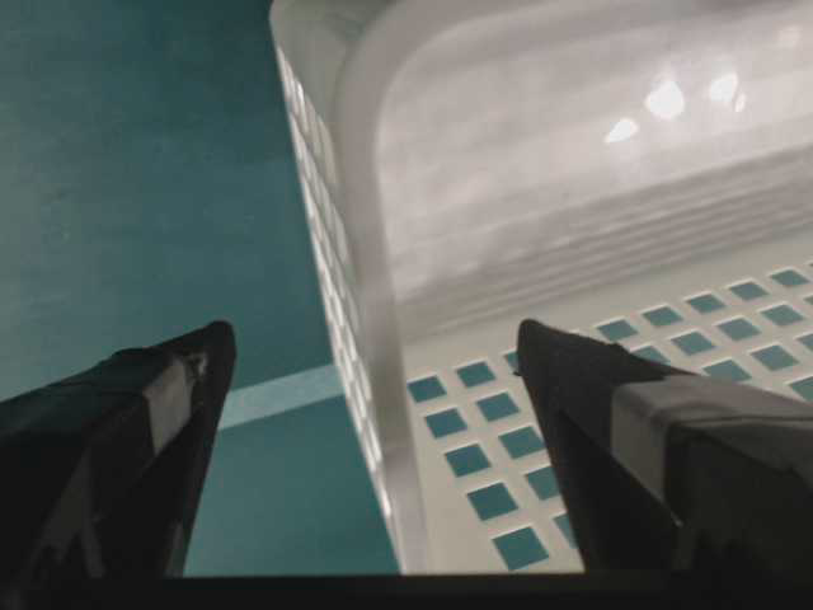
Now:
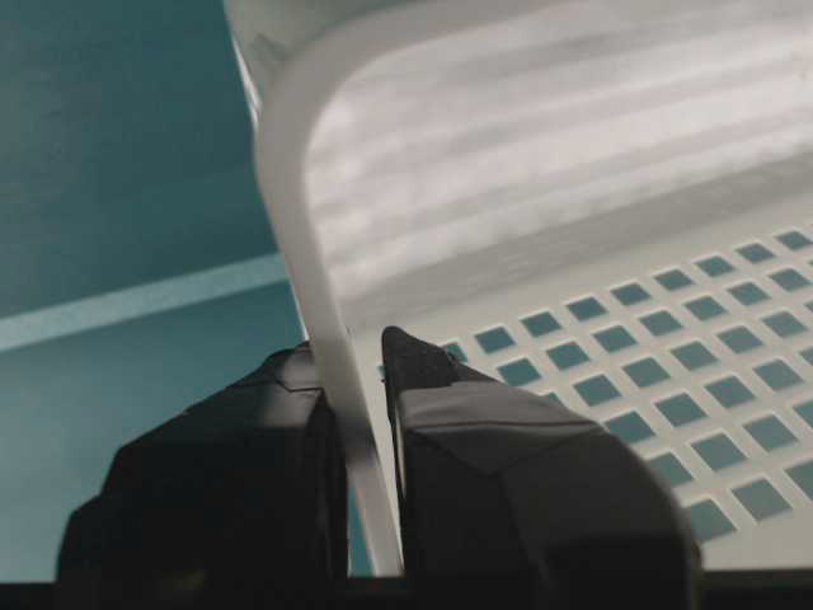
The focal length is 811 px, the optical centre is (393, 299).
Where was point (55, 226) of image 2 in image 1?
[89, 319]
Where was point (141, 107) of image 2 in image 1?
[204, 164]
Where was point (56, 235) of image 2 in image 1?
[91, 330]
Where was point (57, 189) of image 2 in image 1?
[92, 272]
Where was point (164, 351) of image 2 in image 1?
[226, 466]
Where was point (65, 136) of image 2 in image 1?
[103, 203]
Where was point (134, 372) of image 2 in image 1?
hidden
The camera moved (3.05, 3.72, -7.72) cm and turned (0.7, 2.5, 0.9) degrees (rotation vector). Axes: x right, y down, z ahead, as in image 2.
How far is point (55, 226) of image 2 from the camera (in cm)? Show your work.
Same point in image 1: (89, 319)
Lens distortion: small
With the camera's turn undone = (89, 319) rotated by (-0.7, -2.5, -0.9) degrees = (48, 334)
Shift in y = 334 − 226 = 108 px
Pixels from centre = 334 − 299 = 35 px
Depth = (focal length × move down − pixels from centre × move ahead) / shift = (811 × 3.72 − 35 × (-7.72)) / 108 = (3016.92 − (-270.2)) / 108 = 3287.12 / 108 = 30.4 cm
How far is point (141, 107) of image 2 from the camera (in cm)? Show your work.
Same point in image 1: (204, 164)
Lens distortion: small
With the camera's turn undone = (204, 164) rotated by (-0.7, -2.5, -0.9) degrees = (165, 176)
Shift in y = 176 − 107 = 69 px
Pixels from centre = 176 − 299 = -123 px
Depth = (focal length × move down − pixels from centre × move ahead) / shift = (811 × 3.72 − (-123) × (-7.72)) / 69 = (3016.92 − 949.56) / 69 = 2067.36 / 69 = 30.0 cm
